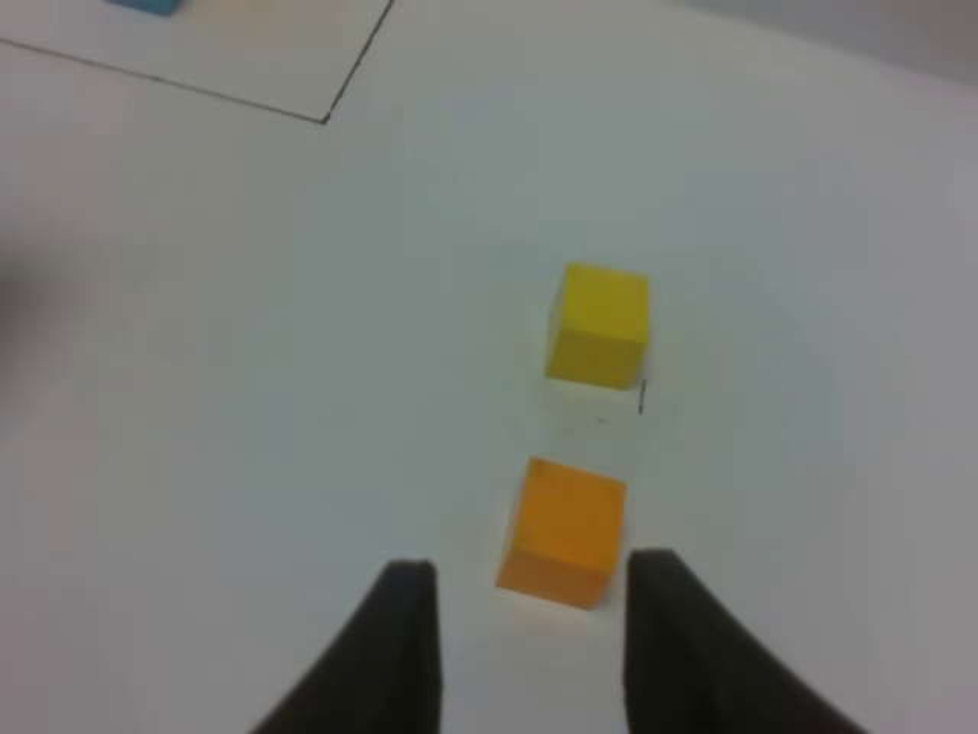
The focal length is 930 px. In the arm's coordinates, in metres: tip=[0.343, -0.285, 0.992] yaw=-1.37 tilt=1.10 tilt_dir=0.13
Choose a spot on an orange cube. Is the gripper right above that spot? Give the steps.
Orange cube: pixel (566, 528)
Going straight down, the gripper lands: below the image
Error right in the image ≈ 0.058 m
Error up in the image ≈ 0.127 m
Image right, in the arm's axes = (cos(yaw), sin(yaw)) = (cos(-1.37), sin(-1.37)) = (0.199, -0.980)
Image up, in the arm's axes = (-sin(yaw), cos(yaw)) = (0.980, 0.199)
Move = error right × image right + error up × image up = 0.058 × (0.199, -0.980) + 0.127 × (0.980, 0.199) = (0.136, -0.032) m
New position = tip + move = (0.343, -0.285) + (0.136, -0.032) = (0.479, -0.317) m
Length of the move = √(0.136² + (-0.032)²) = 0.140 m
Lined up (within 0.02 m)? 0.140 ≥ 0.02, so no
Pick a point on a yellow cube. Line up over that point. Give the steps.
Yellow cube: pixel (599, 321)
Going straight down, the gripper lands: below the image
Error right in the image ≈ 0.080 m
Error up in the image ≈ 0.230 m
Image right, in the arm's axes = (cos(yaw), sin(yaw)) = (cos(-1.37), sin(-1.37)) = (0.199, -0.980)
Image up, in the arm's axes = (-sin(yaw), cos(yaw)) = (0.980, 0.199)
Move = error right × image right + error up × image up = 0.080 × (0.199, -0.980) + 0.230 × (0.980, 0.199) = (0.241, -0.033) m
New position = tip + move = (0.343, -0.285) + (0.241, -0.033) = (0.584, -0.318) m
Length of the move = √(0.241² + (-0.033)²) = 0.243 m
Lined up before moving (within 0.02 m)? 0.243 ≥ 0.02, so no
